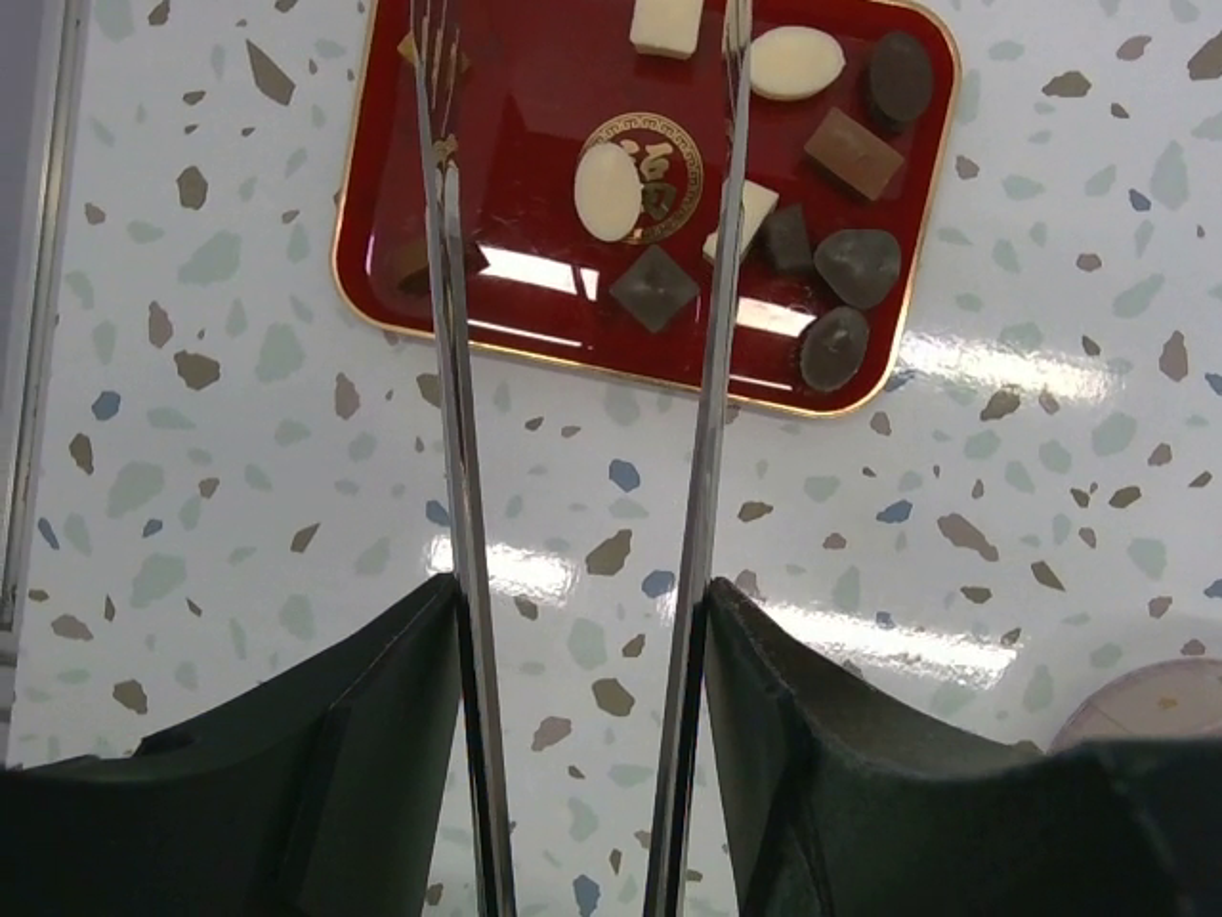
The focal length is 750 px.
true distance the red tray seen at (535, 211) to the chocolate seen at (608, 191) (inches): 1.5
the chocolate physical width (inches): 1.0
the chocolate major axis length (inches): 1.6
